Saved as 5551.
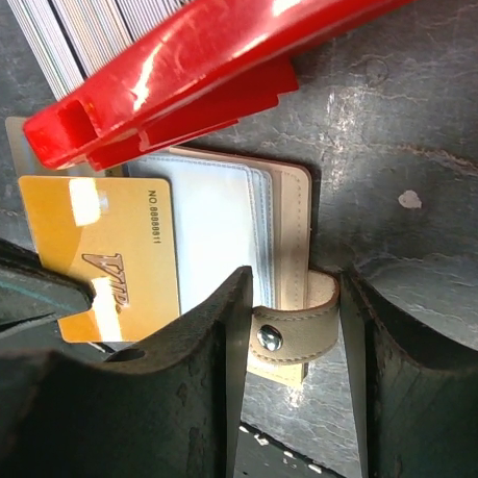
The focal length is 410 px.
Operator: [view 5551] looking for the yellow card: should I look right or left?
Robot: left
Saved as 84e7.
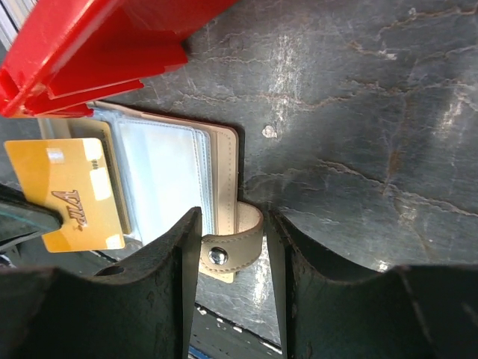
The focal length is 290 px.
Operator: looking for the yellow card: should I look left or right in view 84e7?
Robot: left
